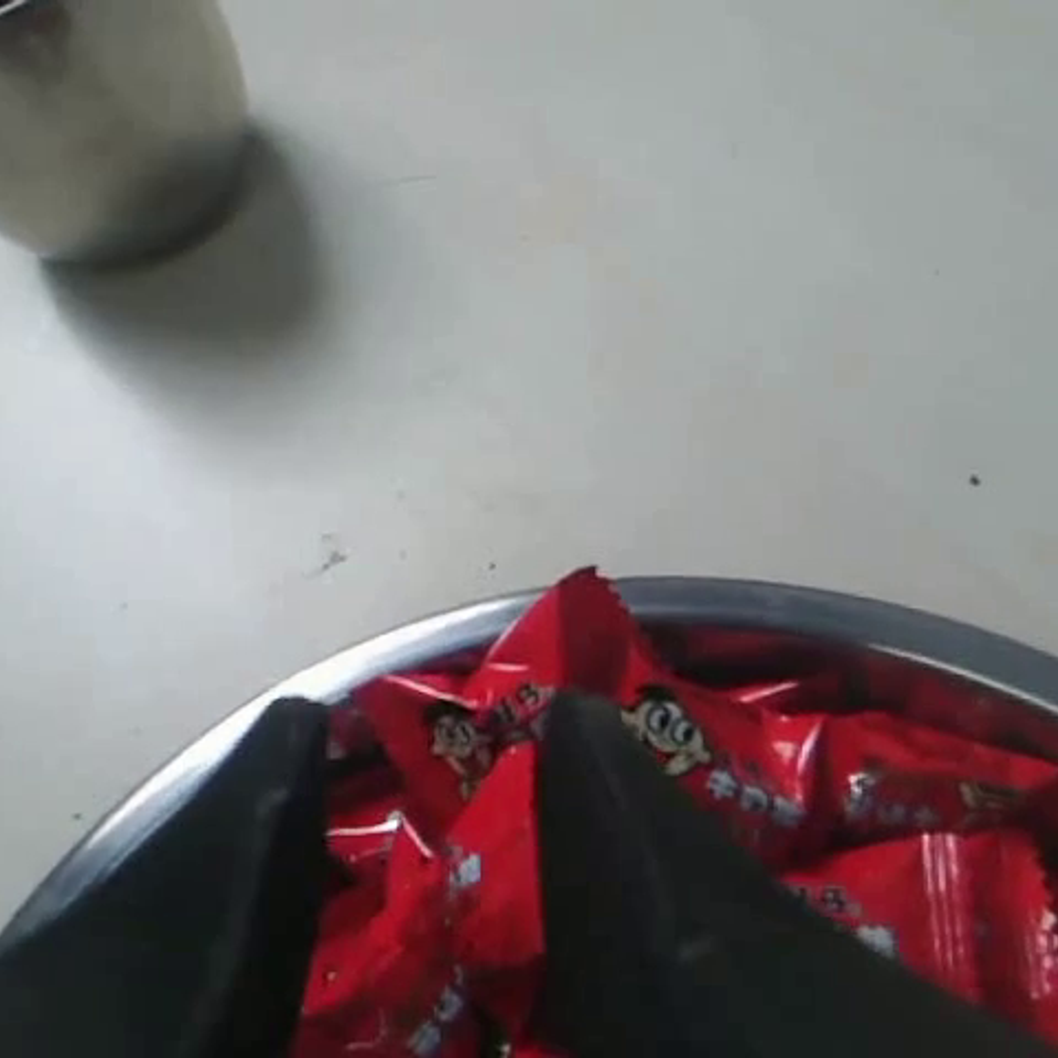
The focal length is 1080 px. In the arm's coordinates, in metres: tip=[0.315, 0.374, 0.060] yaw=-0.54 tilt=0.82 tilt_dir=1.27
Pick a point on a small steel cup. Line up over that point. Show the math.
Small steel cup: at (80, 120)
Spot straight below the gripper: (483, 809)
Gap right in the picture ≈ -0.082 m
Gap up in the picture ≈ 0.135 m
Picture right, in the arm's axes = (cos(yaw), sin(yaw)) = (cos(-0.54), sin(-0.54)) = (0.858, -0.514)
Picture up, in the arm's axes = (-sin(yaw), cos(yaw)) = (0.514, 0.858)
Move = gap right × picture right + gap up × picture up = -0.082 × (0.858, -0.514) + 0.135 × (0.514, 0.858) = (-0.001, 0.158) m
Target = tip + move = (0.315, 0.374) + (-0.001, 0.158) = (0.314, 0.532) m
Distance to move = √((-0.001)² + 0.158²) = 0.158 m
Lined up before moving (within 0.02 m)? 0.158 ≥ 0.02, so no
